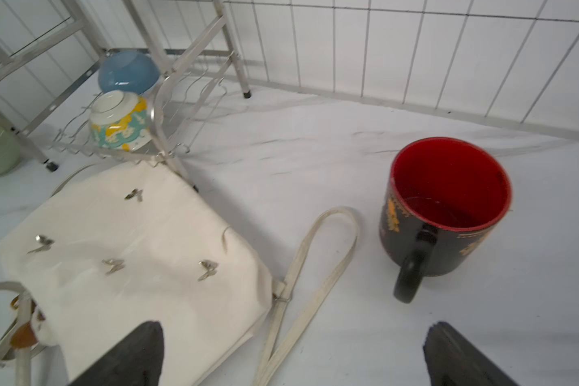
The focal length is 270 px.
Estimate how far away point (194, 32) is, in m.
0.60
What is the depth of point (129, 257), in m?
0.34
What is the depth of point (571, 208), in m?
0.34
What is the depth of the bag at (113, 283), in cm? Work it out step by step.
Actual size: about 39.0 cm
Edge pixels: (0, 256), (304, 329)
Size in the image = sqrt((304 - 0)^2 + (329 - 256)^2) = 313 px
Depth = focal length * actual size / size in the image = 270 * 39.0 / 313 = 33.6 cm
